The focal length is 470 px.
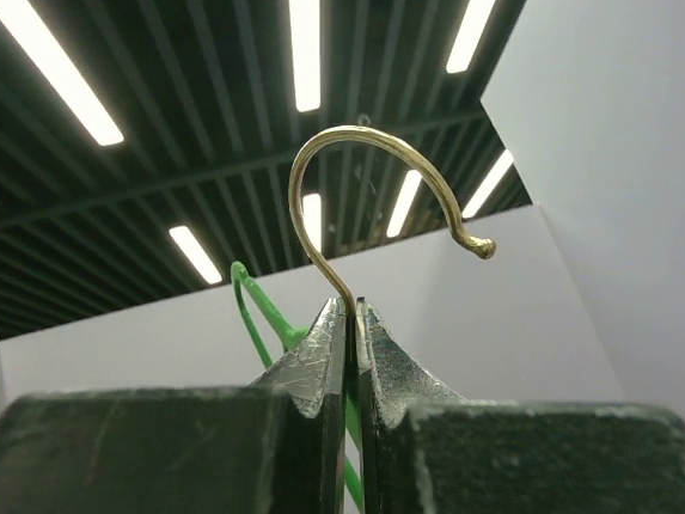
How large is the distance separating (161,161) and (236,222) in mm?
899

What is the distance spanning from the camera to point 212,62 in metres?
1.917

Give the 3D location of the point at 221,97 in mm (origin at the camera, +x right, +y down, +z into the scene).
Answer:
(-542, -717, 2114)

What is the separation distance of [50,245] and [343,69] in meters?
2.056

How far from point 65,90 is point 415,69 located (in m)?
1.530

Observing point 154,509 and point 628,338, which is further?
point 628,338

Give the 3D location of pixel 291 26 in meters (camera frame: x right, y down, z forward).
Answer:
(-0.199, -0.890, 1.808)

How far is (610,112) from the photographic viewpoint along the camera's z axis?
687 millimetres

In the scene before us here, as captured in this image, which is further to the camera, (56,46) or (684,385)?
(56,46)

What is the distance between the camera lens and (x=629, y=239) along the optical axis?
721 millimetres

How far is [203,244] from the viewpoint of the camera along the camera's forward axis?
3.542 meters

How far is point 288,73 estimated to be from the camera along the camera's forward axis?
7.082 ft

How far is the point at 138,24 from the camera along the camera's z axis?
5.729 feet

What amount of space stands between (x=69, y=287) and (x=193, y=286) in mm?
986

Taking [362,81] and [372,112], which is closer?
[362,81]

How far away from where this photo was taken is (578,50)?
717 millimetres

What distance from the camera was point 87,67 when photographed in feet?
6.136
